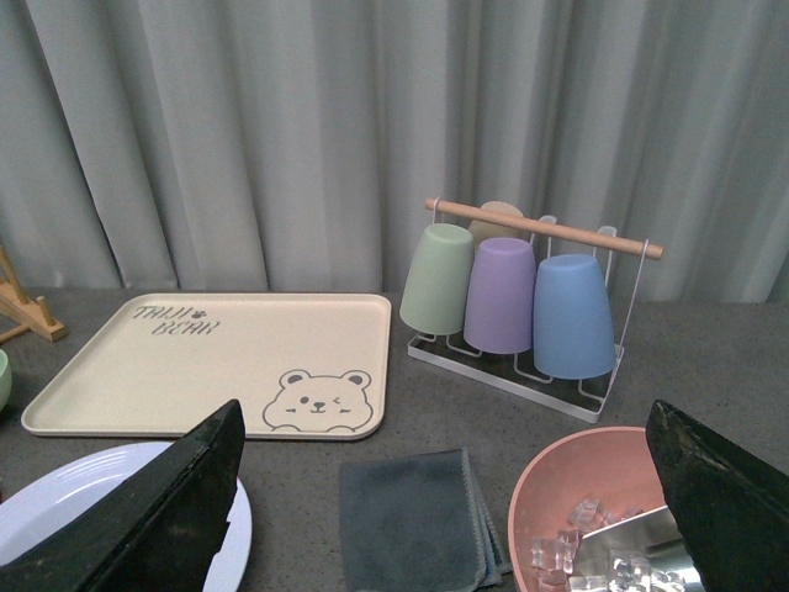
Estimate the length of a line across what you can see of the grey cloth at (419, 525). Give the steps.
Physical size: about 12.3 cm
Opposite edges: (341, 535), (490, 517)
Size in pixels = sqrt((490 - 341)^2 + (535 - 517)^2) = 150 px
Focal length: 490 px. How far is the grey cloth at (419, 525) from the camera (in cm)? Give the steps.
Distance = focal length * physical size / size in pixels = 490 * 12.3 / 150 = 40.2 cm
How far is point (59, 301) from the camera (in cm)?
73.8
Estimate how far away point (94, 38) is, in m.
0.575
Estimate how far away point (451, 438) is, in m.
0.493
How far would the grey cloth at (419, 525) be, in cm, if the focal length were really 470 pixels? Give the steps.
Distance = focal length * physical size / size in pixels = 470 * 12.3 / 150 = 38.5 cm
